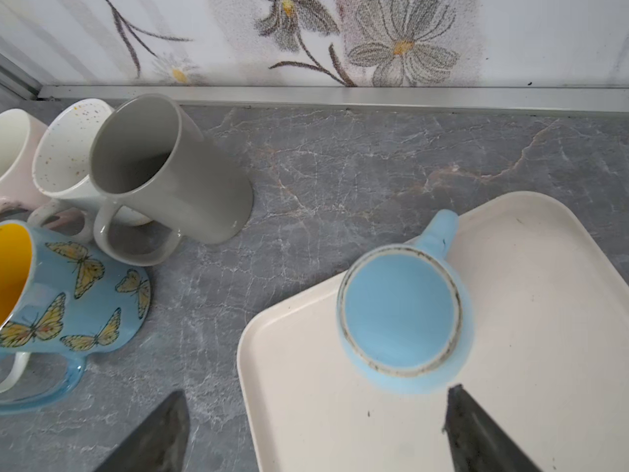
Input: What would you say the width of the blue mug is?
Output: 2.5 inches
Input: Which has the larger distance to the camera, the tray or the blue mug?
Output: the tray
